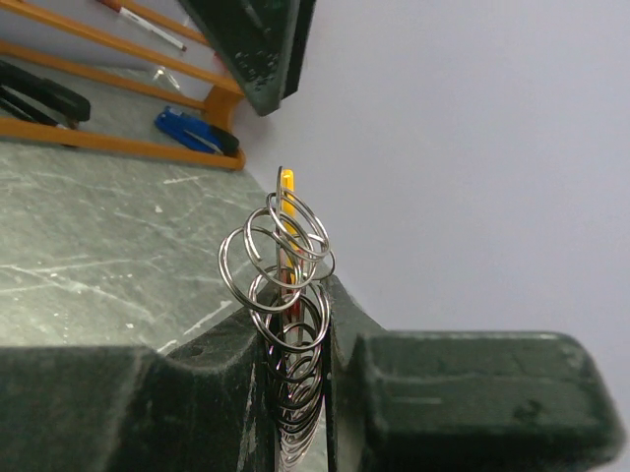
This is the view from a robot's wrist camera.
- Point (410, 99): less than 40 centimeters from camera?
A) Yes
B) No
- B
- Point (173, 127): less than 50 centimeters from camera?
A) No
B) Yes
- A
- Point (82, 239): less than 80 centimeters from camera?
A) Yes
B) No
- A
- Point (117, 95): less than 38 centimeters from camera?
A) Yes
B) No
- B
